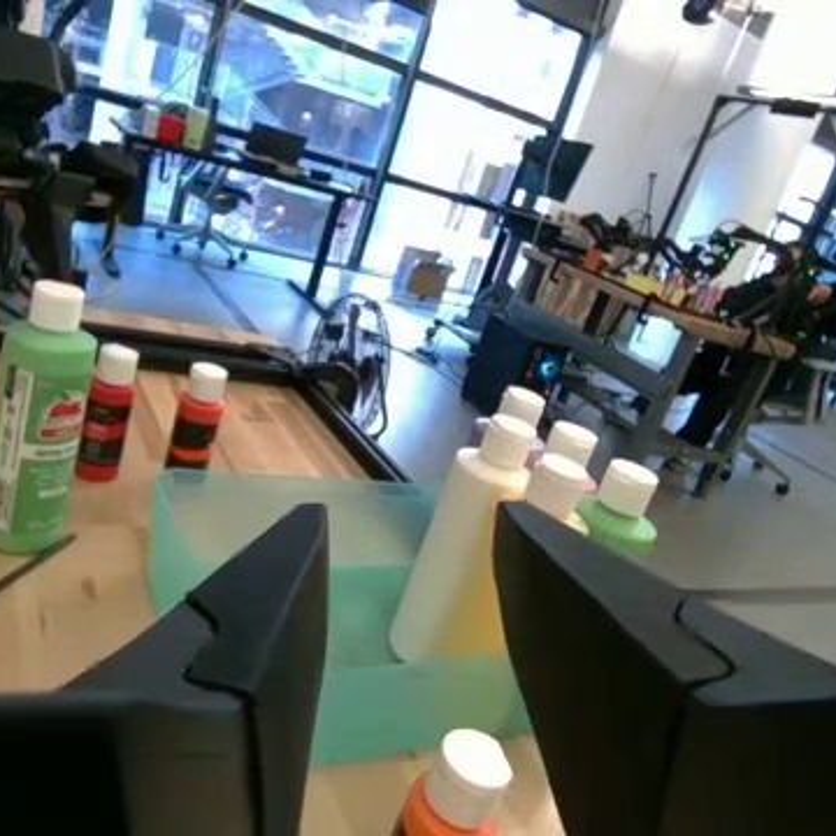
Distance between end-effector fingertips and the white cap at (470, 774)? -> about 18.8 cm
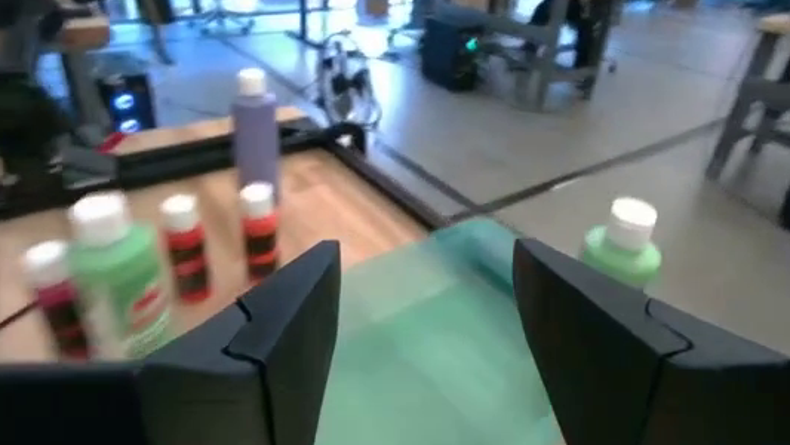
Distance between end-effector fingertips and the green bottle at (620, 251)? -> about 24.5 cm
